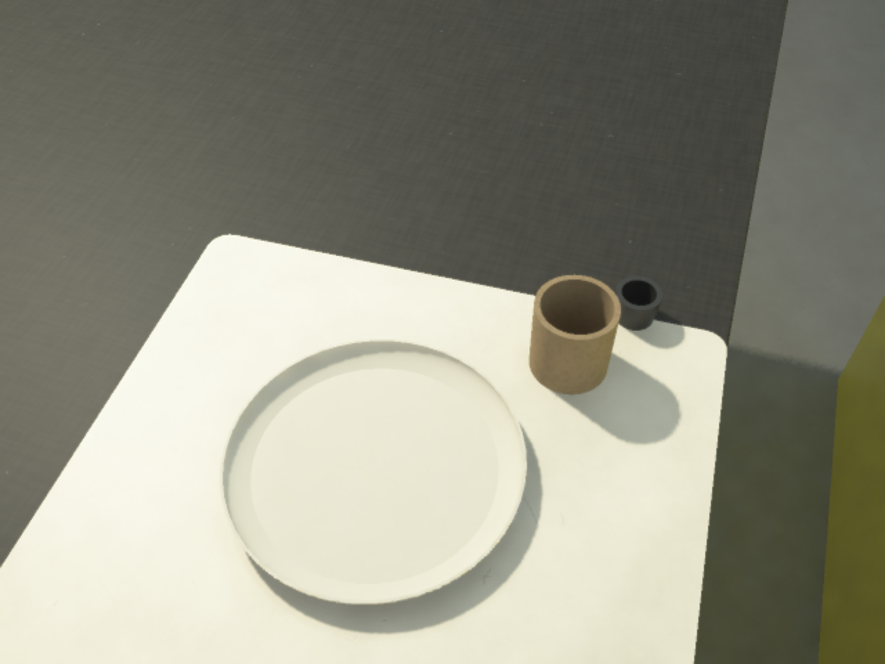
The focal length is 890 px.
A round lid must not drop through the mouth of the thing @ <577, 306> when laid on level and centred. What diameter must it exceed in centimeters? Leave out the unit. 5
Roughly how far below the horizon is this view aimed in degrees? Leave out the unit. 50
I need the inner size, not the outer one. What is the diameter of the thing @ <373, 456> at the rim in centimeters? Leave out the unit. 21
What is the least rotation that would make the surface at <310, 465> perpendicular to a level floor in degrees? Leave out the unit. 90
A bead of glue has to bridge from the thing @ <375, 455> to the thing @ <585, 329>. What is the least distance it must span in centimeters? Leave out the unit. 4
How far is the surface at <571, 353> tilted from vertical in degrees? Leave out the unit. 0
